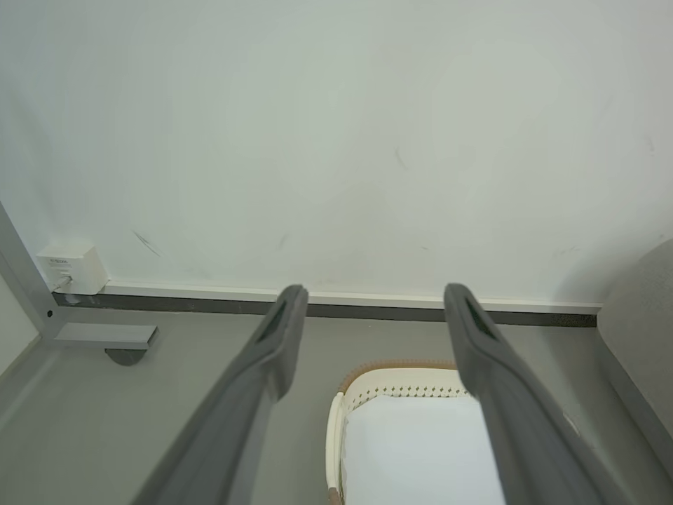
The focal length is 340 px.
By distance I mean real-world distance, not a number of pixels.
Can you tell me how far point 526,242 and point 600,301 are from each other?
0.277 metres

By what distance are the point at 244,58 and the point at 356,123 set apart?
18.7 cm

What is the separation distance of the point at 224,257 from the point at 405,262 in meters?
0.368

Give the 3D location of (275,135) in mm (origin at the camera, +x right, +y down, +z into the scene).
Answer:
(-97, -192, 577)

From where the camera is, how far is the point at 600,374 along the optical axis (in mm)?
649

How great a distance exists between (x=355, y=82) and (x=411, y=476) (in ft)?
1.869

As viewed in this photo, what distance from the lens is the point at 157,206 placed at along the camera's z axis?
0.659 metres

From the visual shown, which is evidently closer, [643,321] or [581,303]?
[643,321]

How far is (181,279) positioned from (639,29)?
2.986ft

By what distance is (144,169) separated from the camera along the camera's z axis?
0.622m

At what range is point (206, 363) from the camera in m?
0.674

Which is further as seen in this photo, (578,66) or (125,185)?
(125,185)

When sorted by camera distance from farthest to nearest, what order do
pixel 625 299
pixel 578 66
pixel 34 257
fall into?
pixel 34 257 → pixel 625 299 → pixel 578 66

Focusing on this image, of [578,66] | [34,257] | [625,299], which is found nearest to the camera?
[578,66]

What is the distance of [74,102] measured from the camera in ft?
1.858

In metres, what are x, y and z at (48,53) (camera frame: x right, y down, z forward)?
(-0.425, -0.295, 0.531)

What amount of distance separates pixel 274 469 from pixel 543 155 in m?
0.674

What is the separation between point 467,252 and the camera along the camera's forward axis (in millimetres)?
676

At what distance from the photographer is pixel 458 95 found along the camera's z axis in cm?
52.4

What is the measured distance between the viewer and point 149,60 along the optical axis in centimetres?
52.9

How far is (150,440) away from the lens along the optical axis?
547 mm

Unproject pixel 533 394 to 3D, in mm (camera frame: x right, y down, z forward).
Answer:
(39, 28, 63)

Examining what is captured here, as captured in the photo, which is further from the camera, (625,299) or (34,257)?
(34,257)
